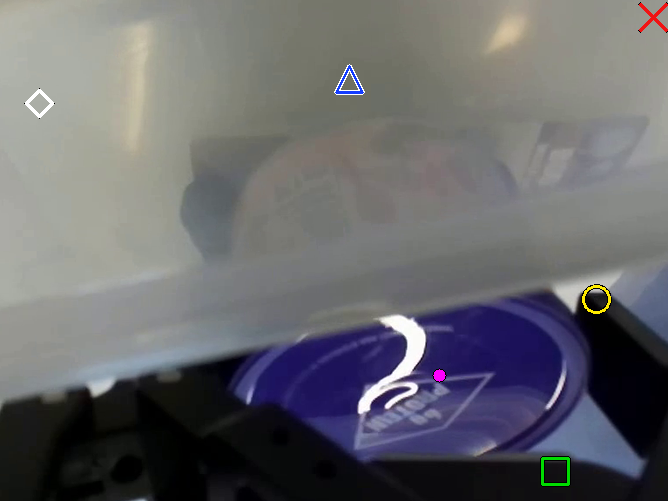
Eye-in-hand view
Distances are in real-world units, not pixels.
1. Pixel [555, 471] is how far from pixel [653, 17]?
0.156 metres
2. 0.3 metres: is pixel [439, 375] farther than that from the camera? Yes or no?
No
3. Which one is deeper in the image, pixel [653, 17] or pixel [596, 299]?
Pixel [653, 17]
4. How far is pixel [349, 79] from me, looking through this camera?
0.194 metres
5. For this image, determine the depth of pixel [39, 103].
0.183 metres
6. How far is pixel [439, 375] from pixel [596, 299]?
0.041 metres
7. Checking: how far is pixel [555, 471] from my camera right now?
0.097 metres
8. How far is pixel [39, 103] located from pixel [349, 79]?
0.093 metres
